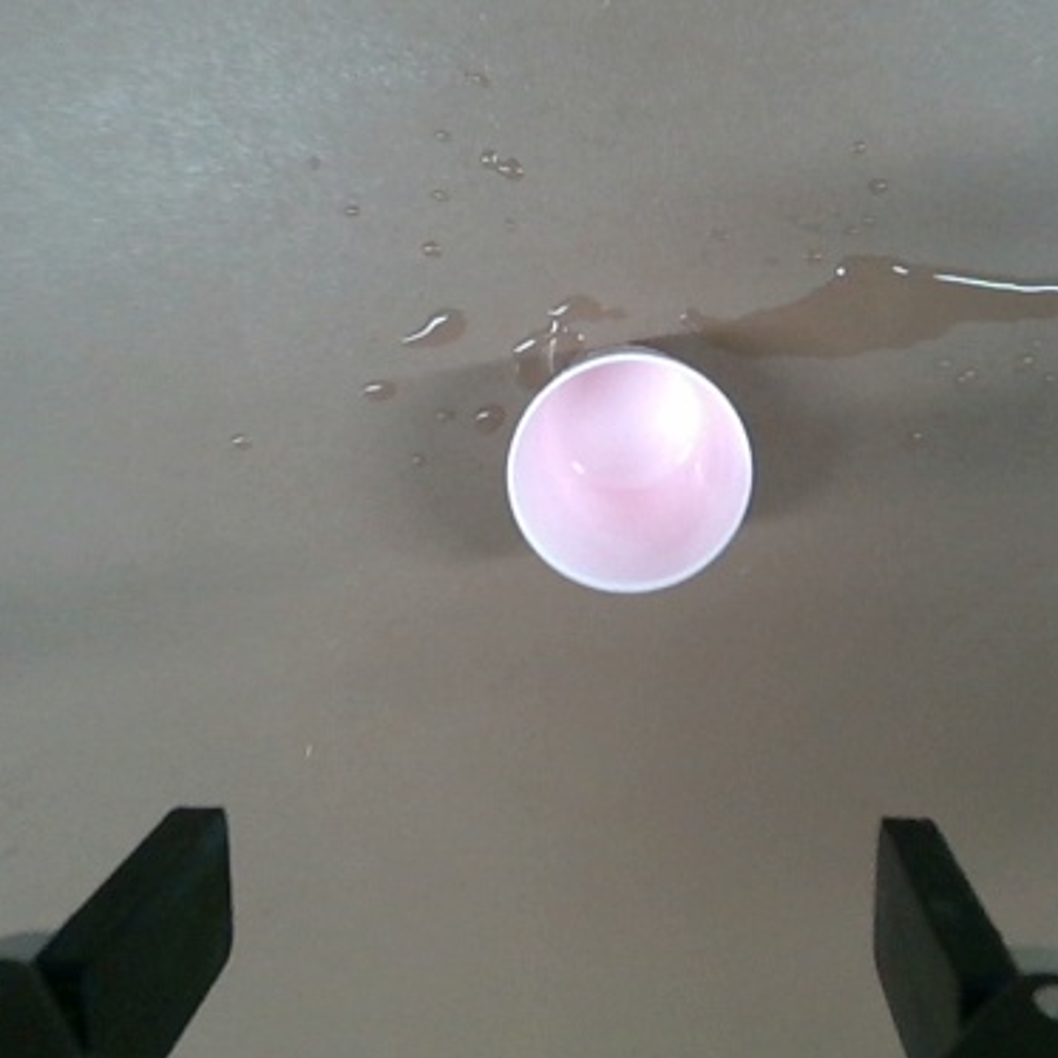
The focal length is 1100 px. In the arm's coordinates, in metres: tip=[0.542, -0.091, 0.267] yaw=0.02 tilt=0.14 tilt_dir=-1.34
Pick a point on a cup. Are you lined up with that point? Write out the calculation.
Cup: pixel (631, 458)
Spot straight below the gripper: (576, 465)
Offset right in the image ≈ 0.021 m
Offset up in the image ≈ 0.005 m
Image right, in the arm's axes = (cos(yaw), sin(yaw)) = (cos(0.02), sin(0.02)) = (1.000, 0.020)
Image up, in the arm's axes = (-sin(yaw), cos(yaw)) = (-0.020, 1.000)
Move = offset right · image right + offset up · image up = 0.021 · (1.000, 0.020) + 0.005 · (-0.020, 1.000) = (0.021, 0.005) m
New position = tip + move = (0.542, -0.091) + (0.021, 0.005) = (0.563, -0.086) m
Distance to move = √(0.021² + 0.005²) = 0.022 m
Lined up (within 0.02 m)? 0.022 ≥ 0.02, so no
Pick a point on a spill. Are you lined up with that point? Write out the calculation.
Spill: pixel (883, 302)
Spot straight below the gripper: (576, 465)
Offset right in the image ≈ 0.118 m
Offset up in the image ≈ 0.061 m
Image right, in the arm's axes = (cos(yaw), sin(yaw)) = (cos(0.02), sin(0.02)) = (1.000, 0.020)
Image up, in the arm's axes = (-sin(yaw), cos(yaw)) = (-0.020, 1.000)
Move = offset right · image right + offset up · image up = 0.118 · (1.000, 0.020) + 0.061 · (-0.020, 1.000) = (0.117, 0.063) m
New position = tip + move = (0.542, -0.091) + (0.117, 0.063) = (0.659, -0.028) m
Distance to move = √(0.117² + 0.063²) = 0.133 m
Lined up (within 0.02 m)? 0.133 ≥ 0.02, so no
